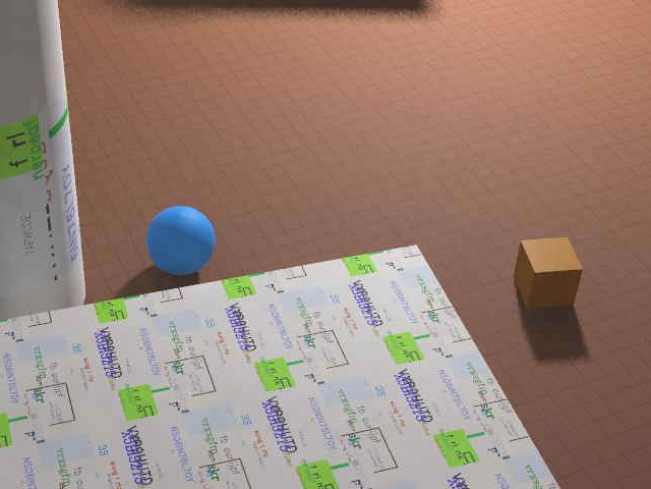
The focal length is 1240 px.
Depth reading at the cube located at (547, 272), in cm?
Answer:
Its depth is about 75.4 cm.
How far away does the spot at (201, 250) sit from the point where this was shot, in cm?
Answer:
I'd say 75.7 cm.
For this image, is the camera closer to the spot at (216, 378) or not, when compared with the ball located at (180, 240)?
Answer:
Yes.
